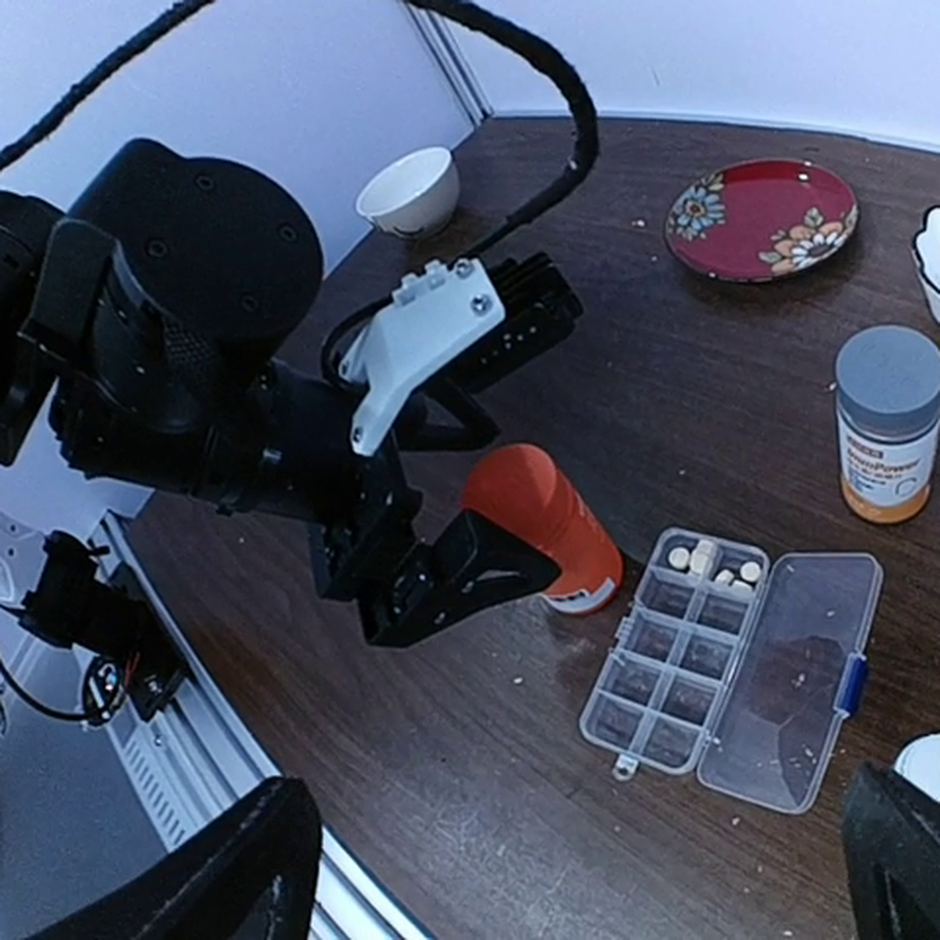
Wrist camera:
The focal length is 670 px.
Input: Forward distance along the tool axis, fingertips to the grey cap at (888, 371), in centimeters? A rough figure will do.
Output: 20
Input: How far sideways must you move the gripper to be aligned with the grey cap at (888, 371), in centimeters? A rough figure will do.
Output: right 14
